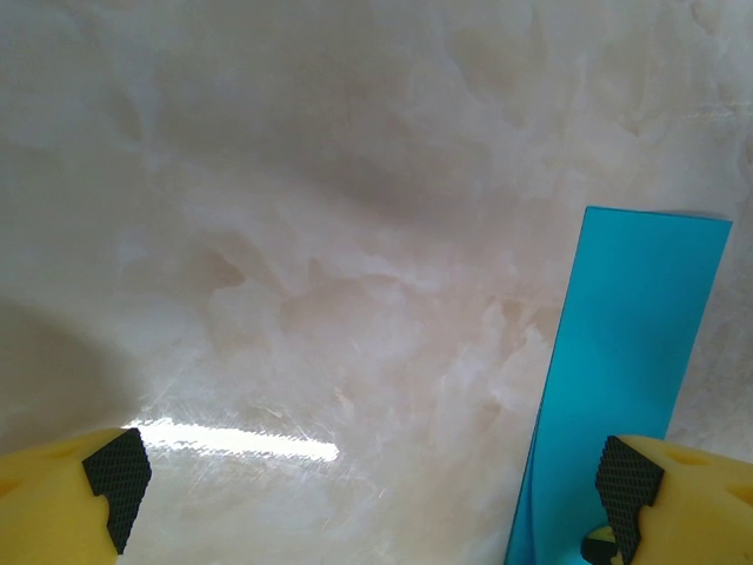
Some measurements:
How far should the end effector advance along its axis to be level with the teal paper at 644,270 (cm)? Number only.
Answer: 10.1
aim check on the teal paper at 644,270, tolerance 5 cm
Reply YES or NO.
Answer: NO.
